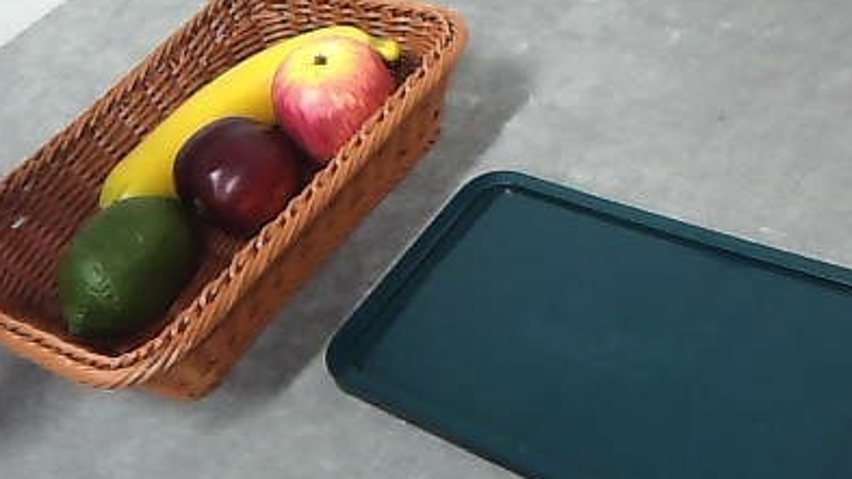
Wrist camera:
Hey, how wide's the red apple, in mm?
About 67 mm, judging by the image.

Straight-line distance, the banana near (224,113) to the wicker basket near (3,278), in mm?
It's about 152 mm.

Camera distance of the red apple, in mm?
I'd estimate 535 mm.

